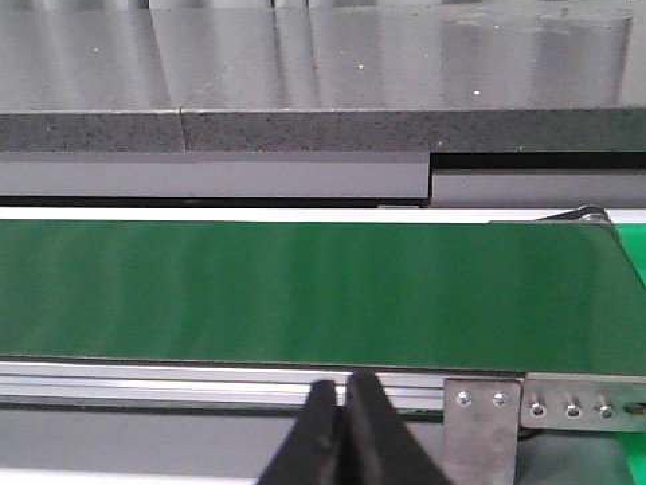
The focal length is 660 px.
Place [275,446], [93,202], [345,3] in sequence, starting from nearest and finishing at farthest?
1. [275,446]
2. [93,202]
3. [345,3]

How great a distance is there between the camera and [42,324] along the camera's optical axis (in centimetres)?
34.3

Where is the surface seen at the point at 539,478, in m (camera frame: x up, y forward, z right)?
(-0.117, 0.325, 0.107)

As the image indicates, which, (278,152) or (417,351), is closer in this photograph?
(417,351)

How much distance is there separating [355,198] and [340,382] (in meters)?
0.341

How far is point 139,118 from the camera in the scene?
1.931 feet

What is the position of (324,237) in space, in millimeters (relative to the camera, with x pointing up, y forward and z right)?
(3, 413, 1)

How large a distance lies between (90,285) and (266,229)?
11.2 centimetres

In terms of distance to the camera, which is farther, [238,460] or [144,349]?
[238,460]

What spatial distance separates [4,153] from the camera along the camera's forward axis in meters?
0.635

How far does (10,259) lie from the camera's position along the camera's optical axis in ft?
1.336

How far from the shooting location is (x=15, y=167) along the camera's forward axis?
64.3 cm

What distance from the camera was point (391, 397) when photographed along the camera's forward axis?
30.1 centimetres

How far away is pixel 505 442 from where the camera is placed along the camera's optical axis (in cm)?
30.1

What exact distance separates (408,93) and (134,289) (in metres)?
0.339

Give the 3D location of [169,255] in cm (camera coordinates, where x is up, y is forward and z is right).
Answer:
(-0.8, 40.0, -9.2)

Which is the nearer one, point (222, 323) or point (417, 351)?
point (417, 351)

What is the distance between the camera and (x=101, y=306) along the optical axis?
13.94 inches

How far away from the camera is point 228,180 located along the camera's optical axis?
0.624 m

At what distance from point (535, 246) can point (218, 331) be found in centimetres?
19.2

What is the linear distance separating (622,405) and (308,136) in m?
0.365

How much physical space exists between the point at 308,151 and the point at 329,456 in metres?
0.511

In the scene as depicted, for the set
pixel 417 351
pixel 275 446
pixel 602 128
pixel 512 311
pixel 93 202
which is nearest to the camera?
pixel 417 351
